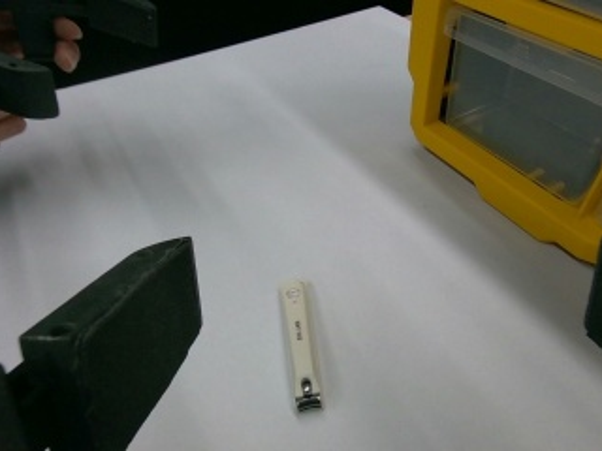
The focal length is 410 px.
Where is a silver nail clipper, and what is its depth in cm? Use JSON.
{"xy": [294, 294], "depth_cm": 21.2}
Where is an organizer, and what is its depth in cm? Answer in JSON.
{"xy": [586, 113], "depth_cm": 20.2}
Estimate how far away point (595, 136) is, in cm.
20.1
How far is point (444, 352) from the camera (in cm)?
19.9
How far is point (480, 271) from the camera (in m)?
0.232
